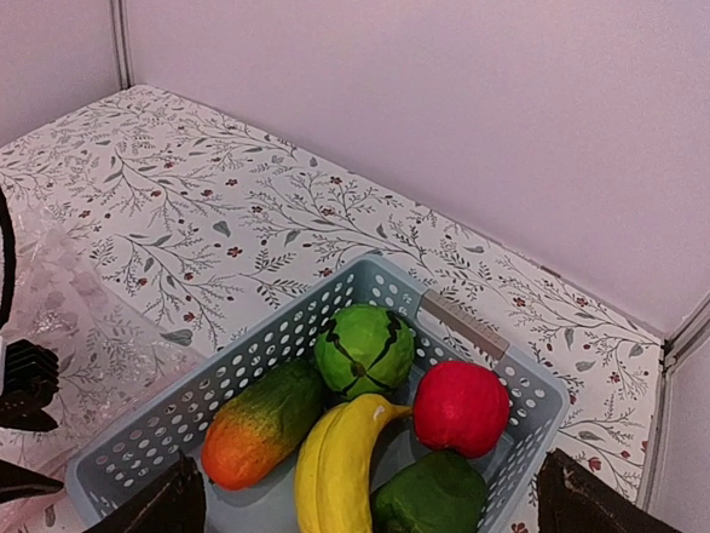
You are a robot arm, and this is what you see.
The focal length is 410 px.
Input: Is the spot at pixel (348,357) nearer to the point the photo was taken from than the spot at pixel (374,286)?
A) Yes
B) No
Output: A)
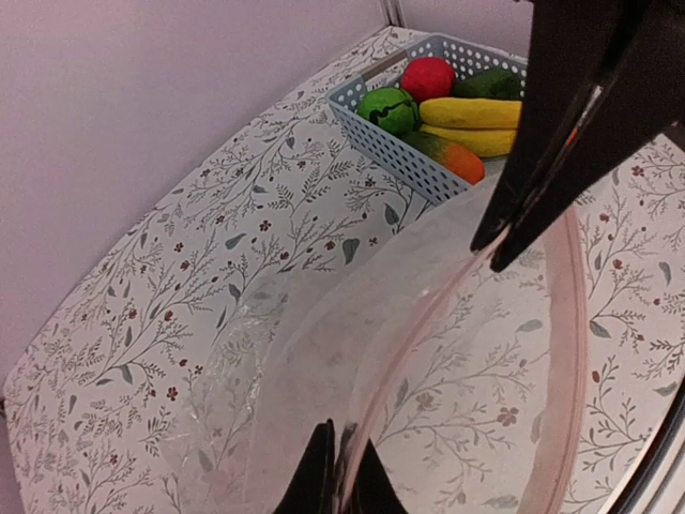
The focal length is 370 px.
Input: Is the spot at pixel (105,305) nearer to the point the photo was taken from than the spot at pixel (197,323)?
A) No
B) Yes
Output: A)
